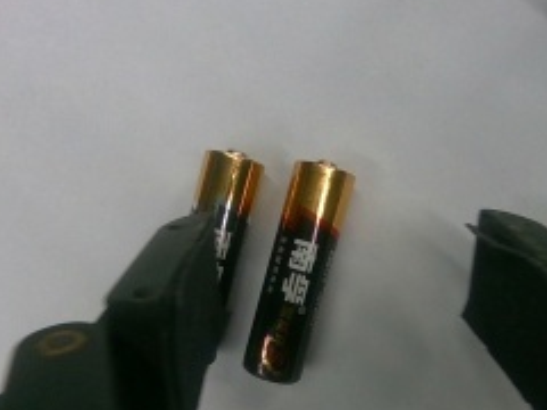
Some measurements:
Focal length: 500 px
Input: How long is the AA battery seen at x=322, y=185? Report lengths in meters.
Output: About 0.05 m
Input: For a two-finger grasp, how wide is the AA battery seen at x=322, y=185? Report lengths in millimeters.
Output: About 13 mm
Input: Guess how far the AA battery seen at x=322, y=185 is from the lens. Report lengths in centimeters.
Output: About 11 cm
